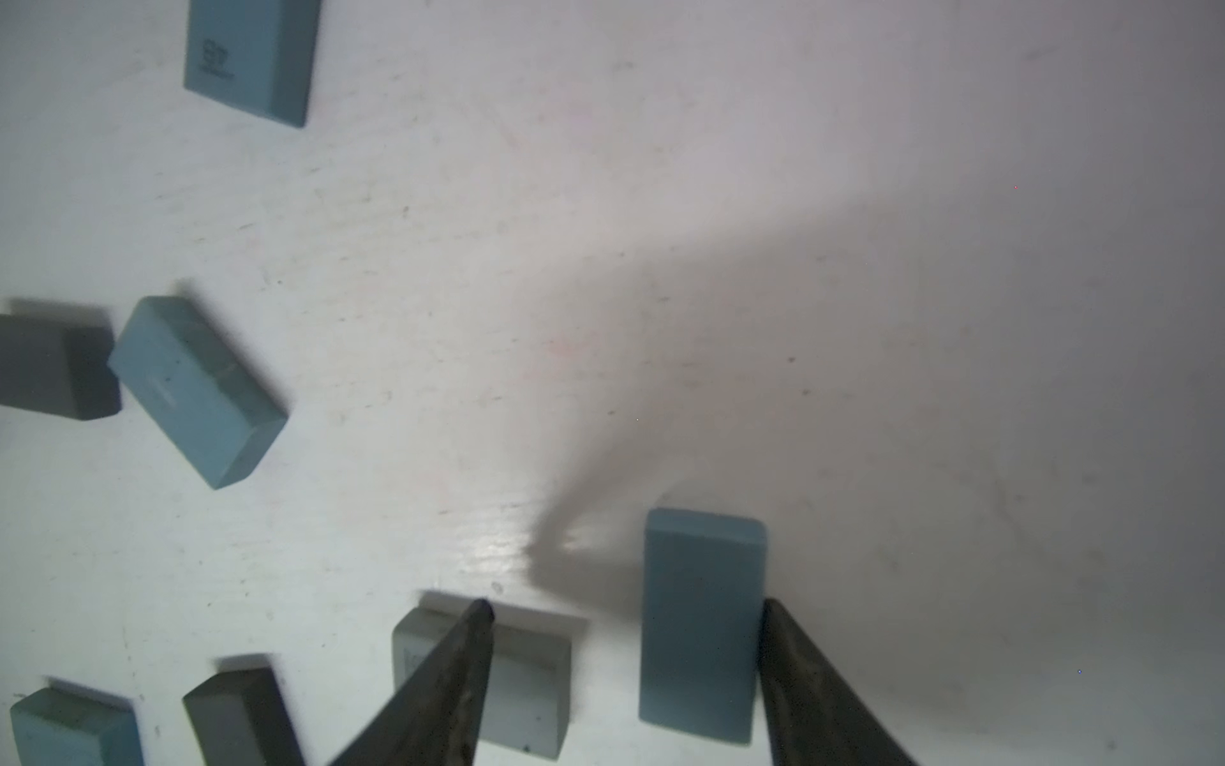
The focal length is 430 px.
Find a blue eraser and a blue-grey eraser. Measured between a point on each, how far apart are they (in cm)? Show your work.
Blue eraser: at (249, 38), depth ≈ 9.1 cm
Blue-grey eraser: at (704, 570), depth ≈ 8.9 cm
Gap in the image plane ≈ 14.2 cm
Depth gap = 9.1 - 8.9 = 0.2 cm
Distance = sqrt(gap in the image plane^2 + depth gap^2) = sqrt(14.2^2 + 0.2^2) = 14.2 cm
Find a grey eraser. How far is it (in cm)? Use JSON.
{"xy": [525, 719], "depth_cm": 10.3}
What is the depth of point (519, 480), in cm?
10.4
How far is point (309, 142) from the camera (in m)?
0.10
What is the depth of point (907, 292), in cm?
8.1
